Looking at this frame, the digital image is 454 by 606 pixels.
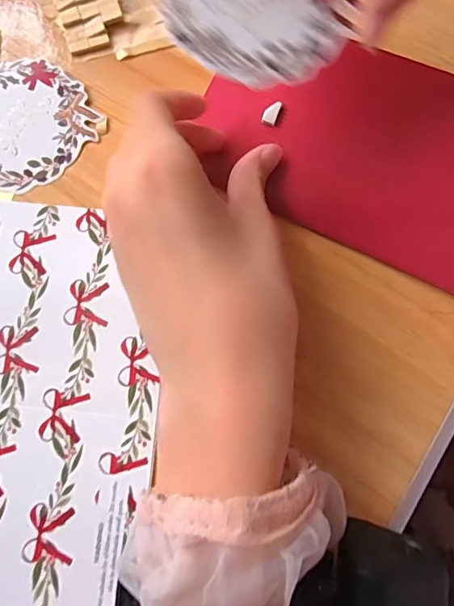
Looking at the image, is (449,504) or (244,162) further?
(449,504)

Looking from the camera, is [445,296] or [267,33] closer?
[267,33]

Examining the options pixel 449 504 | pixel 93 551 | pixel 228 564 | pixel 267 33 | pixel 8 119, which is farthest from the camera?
pixel 449 504

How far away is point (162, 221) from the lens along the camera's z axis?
147mm

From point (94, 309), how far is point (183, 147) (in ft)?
0.279

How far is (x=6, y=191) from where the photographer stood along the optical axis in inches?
8.24

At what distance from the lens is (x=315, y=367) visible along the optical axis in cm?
20.3

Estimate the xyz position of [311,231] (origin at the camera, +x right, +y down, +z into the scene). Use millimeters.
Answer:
(37, -34, 212)

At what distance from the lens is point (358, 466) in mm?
199

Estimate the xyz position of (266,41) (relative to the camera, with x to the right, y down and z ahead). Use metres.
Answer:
(0.014, -0.091, 0.152)

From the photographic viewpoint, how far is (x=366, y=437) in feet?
0.659

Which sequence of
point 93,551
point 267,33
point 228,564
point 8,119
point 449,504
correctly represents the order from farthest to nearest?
point 449,504 > point 8,119 > point 93,551 > point 267,33 > point 228,564

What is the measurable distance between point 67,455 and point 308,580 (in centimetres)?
9.8

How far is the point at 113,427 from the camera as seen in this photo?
0.647 ft

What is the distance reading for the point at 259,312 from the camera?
0.489 ft

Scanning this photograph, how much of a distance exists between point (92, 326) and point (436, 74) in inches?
7.24

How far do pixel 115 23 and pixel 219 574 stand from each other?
0.233m

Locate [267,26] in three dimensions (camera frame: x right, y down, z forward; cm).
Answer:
(1.4, -9.7, 15.3)

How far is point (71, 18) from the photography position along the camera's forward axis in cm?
21.9

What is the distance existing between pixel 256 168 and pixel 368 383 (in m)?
0.100

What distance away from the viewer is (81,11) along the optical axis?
219mm

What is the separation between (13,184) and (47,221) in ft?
0.083

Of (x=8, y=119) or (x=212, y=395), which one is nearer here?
(x=212, y=395)
